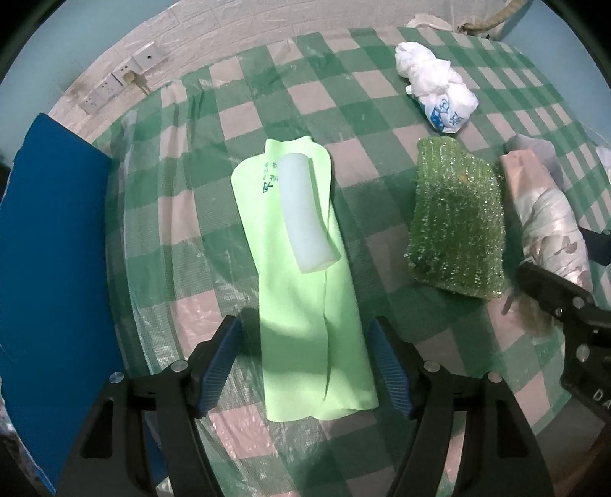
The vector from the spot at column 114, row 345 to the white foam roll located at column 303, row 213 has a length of 0.171 m.
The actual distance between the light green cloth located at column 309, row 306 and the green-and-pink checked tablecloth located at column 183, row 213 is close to 0.098 m.
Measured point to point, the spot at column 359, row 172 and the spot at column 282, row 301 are 0.093 m apart.
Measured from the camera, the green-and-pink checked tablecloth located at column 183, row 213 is 0.135 m away.
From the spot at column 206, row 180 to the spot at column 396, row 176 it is 0.126 m.
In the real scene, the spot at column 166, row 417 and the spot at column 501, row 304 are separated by 0.181 m, point to point.
